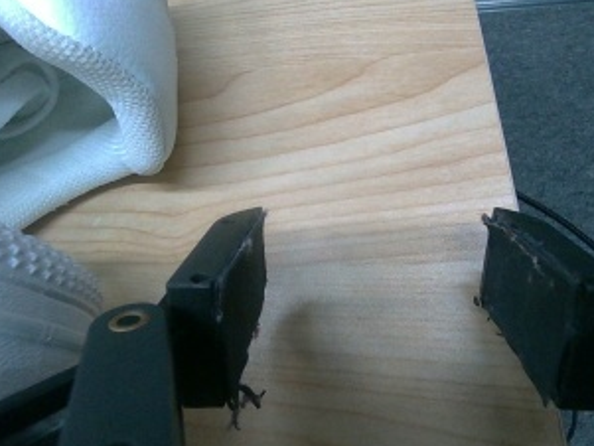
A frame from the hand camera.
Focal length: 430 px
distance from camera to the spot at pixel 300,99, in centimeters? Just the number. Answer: 15.5
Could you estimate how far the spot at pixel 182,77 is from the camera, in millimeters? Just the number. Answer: 178
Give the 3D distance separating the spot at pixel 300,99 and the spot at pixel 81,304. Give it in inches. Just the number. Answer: 4.0
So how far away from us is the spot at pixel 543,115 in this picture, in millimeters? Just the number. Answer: 843
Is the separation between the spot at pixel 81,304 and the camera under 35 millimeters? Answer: no
